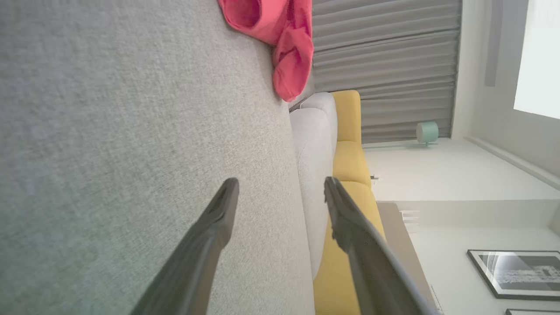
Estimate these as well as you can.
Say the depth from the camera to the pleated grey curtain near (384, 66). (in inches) 129.5 in
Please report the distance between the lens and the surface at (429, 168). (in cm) 248.3 cm
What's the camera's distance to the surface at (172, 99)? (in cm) 13.2 cm
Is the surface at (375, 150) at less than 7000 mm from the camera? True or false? true
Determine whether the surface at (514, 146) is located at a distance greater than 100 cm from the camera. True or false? true
